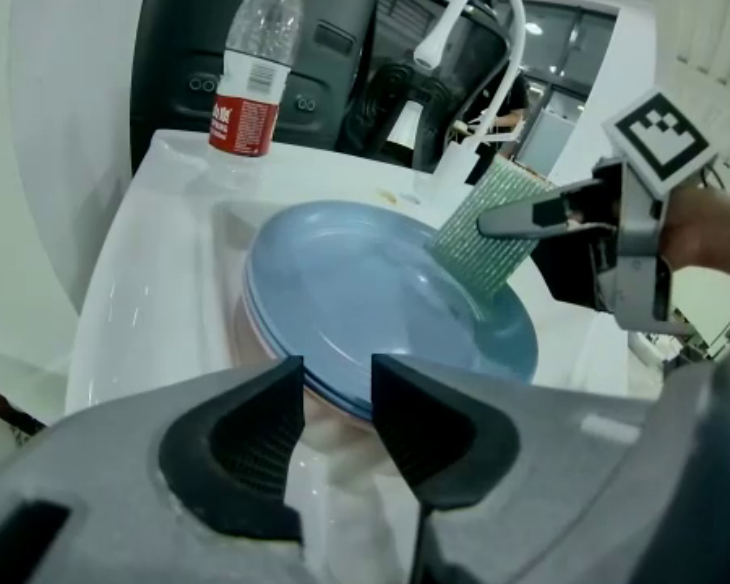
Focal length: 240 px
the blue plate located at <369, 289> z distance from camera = 0.19m
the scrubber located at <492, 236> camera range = 0.20m
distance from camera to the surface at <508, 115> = 1.33m
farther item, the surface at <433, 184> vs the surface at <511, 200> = the surface at <433, 184>
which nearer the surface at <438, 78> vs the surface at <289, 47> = the surface at <289, 47>
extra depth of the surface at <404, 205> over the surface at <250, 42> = 0.25m
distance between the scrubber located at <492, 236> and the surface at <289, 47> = 0.24m
